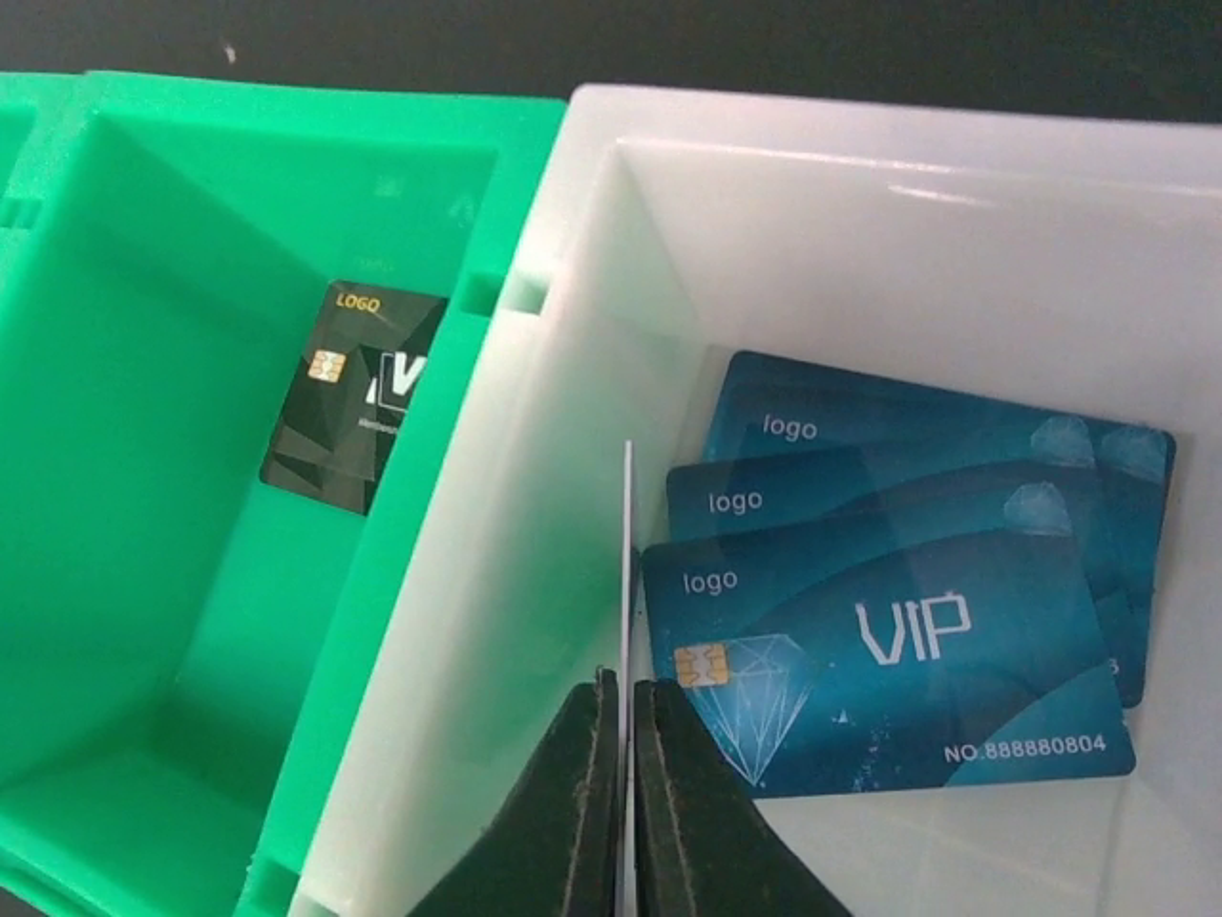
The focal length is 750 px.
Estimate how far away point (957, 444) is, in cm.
15.3
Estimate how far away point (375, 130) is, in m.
0.130
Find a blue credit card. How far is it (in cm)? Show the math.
Location: (905, 648)
Opposite edges: (863, 512), (906, 788)
Apparent size = √((906 − 863)² + (788 − 512)²) = 279 px
Real size ≈ 5.4 cm
Depth = focal length × real size / apparent size = 750 × 5.4 / 279 = 14.5 cm
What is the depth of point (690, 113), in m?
0.107
